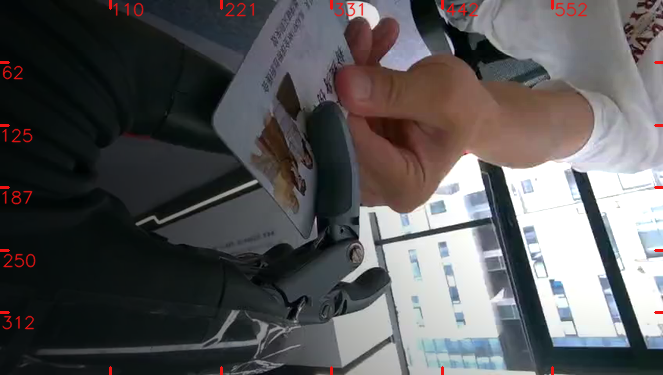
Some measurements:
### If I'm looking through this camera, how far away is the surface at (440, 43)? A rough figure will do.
858 mm

